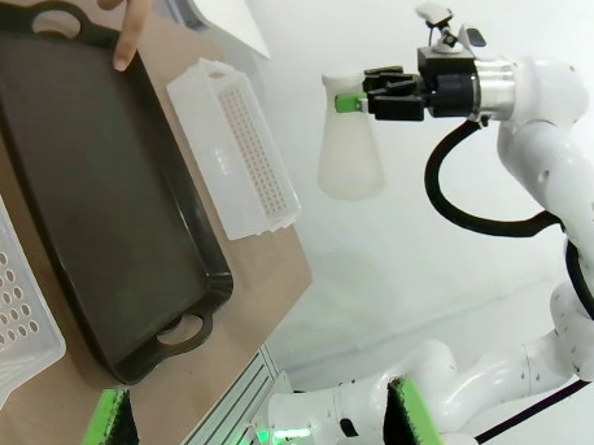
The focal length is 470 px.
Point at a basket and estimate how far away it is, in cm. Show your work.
Location: (213, 96)
Endpoints: (198, 61), (267, 230)
Apparent span = √((267 - 198)² + (230 - 61)²) = 183 px
Actual span ≈ 27.9 cm
Distance = focal length × actual span / apparent span = 470 × 27.9 / 183 = 71.7 cm
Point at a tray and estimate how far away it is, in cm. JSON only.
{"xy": [130, 239], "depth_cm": 50.0}
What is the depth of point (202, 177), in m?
0.721
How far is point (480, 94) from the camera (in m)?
0.494
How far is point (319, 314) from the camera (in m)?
1.870
